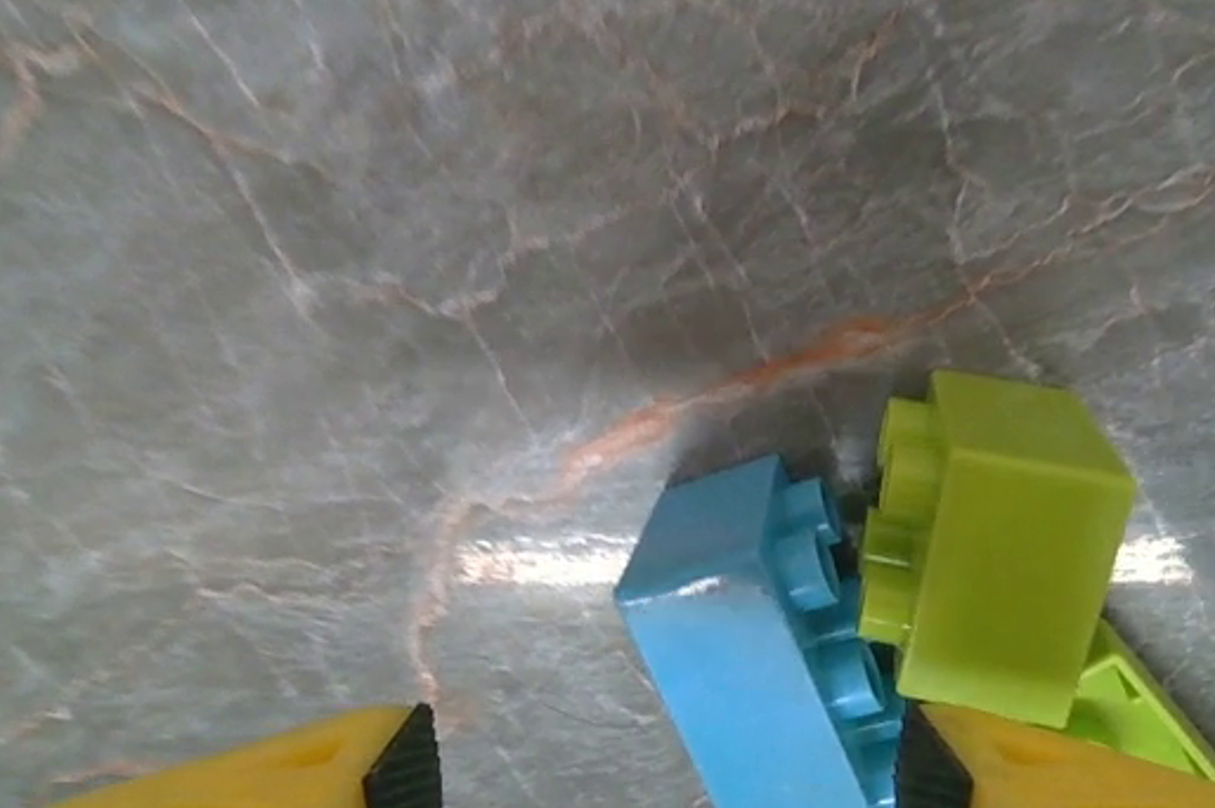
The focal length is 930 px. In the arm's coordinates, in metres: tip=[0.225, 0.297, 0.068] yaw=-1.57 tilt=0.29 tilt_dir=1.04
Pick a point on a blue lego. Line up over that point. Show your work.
Blue lego: pixel (738, 608)
Spot straight below the gripper: (704, 647)
Error right in the picture ≈ 0.004 m
Error up in the picture ≈ 0.006 m
Picture right, in the arm's axes = (cos(yaw), sin(yaw)) = (cos(-1.57), sin(-1.57)) = (0.001, -1.000)
Picture up, in the arm's axes = (-sin(yaw), cos(yaw)) = (1.000, 0.001)
Move = error right · picture right + error up · picture up = 0.004 · (0.001, -1.000) + 0.006 · (1.000, 0.001) = (0.006, -0.004) m
Target = tip + move = (0.225, 0.297) + (0.006, -0.004) = (0.231, 0.293) m
Distance to move = √(0.006² + (-0.004)²) = 0.007 m
Already lined up (within 0.02 m)? 0.007 < 0.02, so yes
